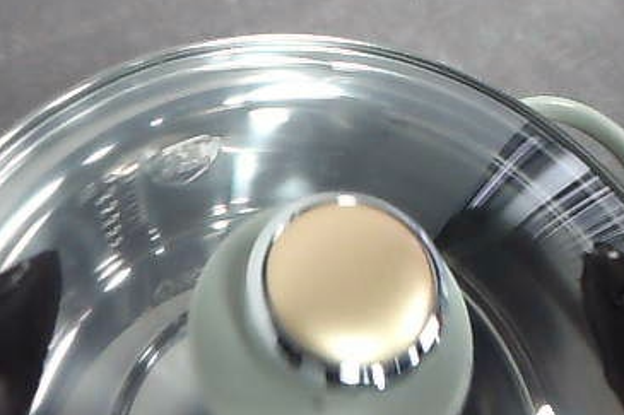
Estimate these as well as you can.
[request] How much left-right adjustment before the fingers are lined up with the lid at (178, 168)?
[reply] left 5 cm
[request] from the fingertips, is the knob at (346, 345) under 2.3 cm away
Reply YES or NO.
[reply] NO
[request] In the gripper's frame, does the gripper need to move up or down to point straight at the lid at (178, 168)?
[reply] down
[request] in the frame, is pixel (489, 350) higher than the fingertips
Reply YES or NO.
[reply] NO
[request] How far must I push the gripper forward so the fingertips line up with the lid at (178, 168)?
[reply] roughly 14 cm
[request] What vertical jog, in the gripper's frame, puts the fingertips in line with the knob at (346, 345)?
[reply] down 4 cm
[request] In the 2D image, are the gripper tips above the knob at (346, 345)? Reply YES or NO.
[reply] YES
